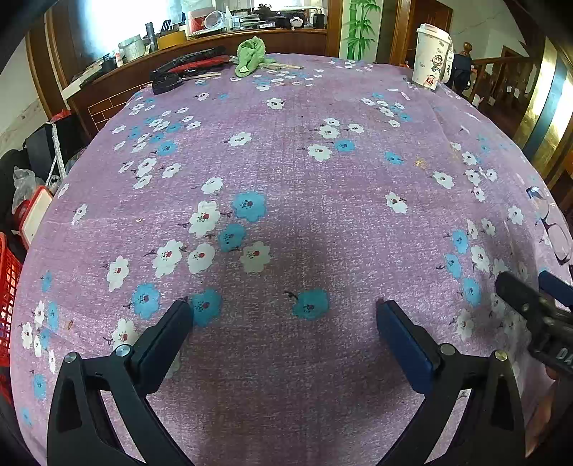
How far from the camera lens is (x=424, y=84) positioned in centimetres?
36.4

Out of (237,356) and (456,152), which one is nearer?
(237,356)

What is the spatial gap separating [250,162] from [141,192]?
10.4 cm

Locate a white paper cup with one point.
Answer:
[430, 57]

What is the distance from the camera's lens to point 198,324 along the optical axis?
0.108 meters

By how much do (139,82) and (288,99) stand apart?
0.751 m

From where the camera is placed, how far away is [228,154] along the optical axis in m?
0.188

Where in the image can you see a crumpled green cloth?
(251, 56)

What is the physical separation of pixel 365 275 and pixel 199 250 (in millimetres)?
104

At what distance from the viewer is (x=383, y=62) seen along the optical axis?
62.7cm

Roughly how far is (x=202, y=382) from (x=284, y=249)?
91 mm

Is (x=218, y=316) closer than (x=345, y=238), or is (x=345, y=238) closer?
(x=218, y=316)

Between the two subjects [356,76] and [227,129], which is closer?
[227,129]

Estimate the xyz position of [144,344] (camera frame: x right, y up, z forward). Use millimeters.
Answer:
(-55, -41, 66)

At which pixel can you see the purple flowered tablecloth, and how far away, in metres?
(287, 222), 0.145 metres

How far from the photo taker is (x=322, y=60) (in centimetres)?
43.7

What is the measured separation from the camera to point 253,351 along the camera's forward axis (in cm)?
10.2

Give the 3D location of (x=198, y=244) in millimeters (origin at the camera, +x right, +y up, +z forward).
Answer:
(-56, -4, 136)

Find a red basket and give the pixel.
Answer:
(7, 298)

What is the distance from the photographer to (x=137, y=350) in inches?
2.45

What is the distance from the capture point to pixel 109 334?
98 millimetres
